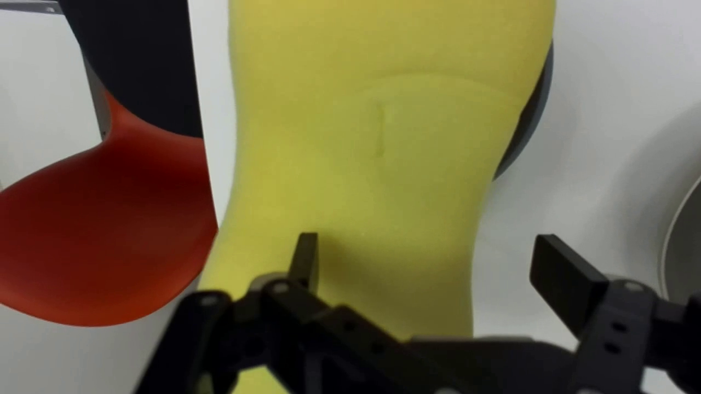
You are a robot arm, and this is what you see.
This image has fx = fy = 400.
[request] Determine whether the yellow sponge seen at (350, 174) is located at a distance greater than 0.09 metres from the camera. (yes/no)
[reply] Yes.
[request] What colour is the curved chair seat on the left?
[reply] Red-orange
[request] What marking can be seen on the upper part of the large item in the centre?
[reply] Faint crease lines
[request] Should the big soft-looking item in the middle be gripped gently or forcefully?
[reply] Gently
